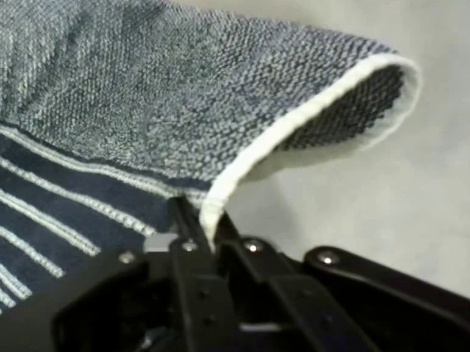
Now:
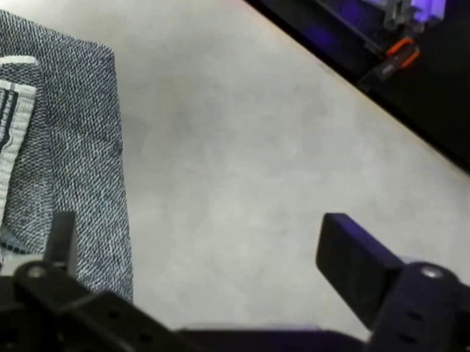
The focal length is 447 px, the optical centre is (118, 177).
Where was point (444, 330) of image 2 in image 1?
on the gripper
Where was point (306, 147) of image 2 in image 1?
out of view
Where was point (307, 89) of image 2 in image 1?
out of view
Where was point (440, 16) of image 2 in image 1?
out of view
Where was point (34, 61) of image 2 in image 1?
out of view
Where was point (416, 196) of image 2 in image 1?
out of view
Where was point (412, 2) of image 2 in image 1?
out of view
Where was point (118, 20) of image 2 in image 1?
out of view
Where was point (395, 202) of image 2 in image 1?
out of view
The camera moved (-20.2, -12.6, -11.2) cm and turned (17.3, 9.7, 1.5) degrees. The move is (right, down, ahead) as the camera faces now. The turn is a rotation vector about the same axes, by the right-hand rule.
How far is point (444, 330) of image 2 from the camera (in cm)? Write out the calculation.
In image 1: it moves with the camera, so can't triangulate
Depth ≈ 8.8 cm
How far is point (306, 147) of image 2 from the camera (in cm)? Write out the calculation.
In image 1: out of view, so can't triangulate
Depth ≈ 48.2 cm
